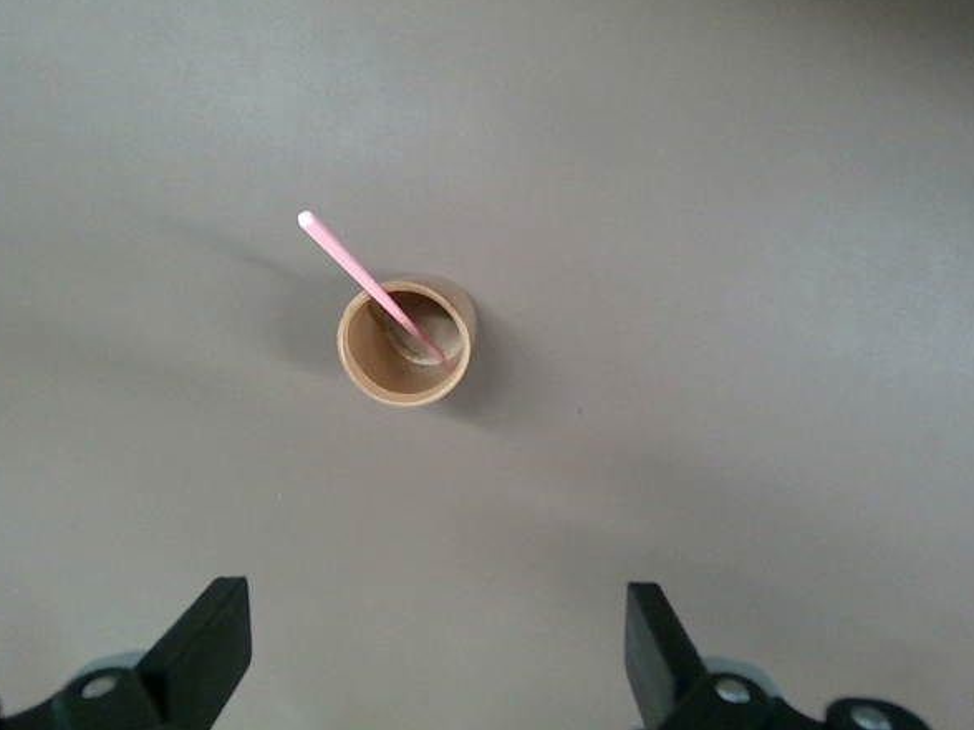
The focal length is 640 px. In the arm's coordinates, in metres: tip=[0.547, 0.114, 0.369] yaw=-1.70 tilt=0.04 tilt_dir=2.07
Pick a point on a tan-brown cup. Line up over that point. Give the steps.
Tan-brown cup: at (391, 368)
Going straight down, the gripper lands at: (484, 372)
Error right in the image: about -0.068 m
Error up in the image: about 0.011 m
Image right, in the arm's axes = (cos(yaw), sin(yaw)) = (cos(-1.70), sin(-1.70)) = (-0.129, -0.992)
Image up, in the arm's axes = (-sin(yaw), cos(yaw)) = (0.992, -0.129)
Move = error right * image right + error up * image up = -0.068 * (-0.129, -0.992) + 0.011 * (0.992, -0.129) = (0.020, 0.066) m
Goal = tip + move = (0.547, 0.114) + (0.020, 0.066) = (0.567, 0.180) m
Length of the move = sqrt(0.020^2 + 0.066^2) = 0.069 m
Lined up to begin with (within 0.02 m)? 0.069 >= 0.02, so no
